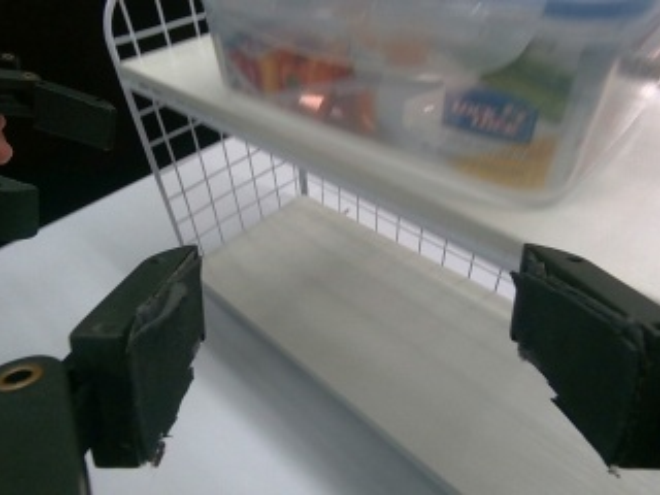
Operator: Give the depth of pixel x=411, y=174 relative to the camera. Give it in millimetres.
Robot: In this image, the depth of pixel x=411, y=174 is roughly 172 millimetres.
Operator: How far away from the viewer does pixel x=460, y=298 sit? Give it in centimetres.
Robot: The distance from the camera to pixel x=460, y=298 is 36.9 centimetres.
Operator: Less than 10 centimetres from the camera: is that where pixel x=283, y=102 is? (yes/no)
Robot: No
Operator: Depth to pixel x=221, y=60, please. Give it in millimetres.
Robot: Along the camera's viewing axis, pixel x=221, y=60 is 225 millimetres out.
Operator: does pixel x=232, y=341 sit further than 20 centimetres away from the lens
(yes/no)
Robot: Yes
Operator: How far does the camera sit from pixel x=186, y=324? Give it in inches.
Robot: The depth of pixel x=186, y=324 is 3.4 inches.
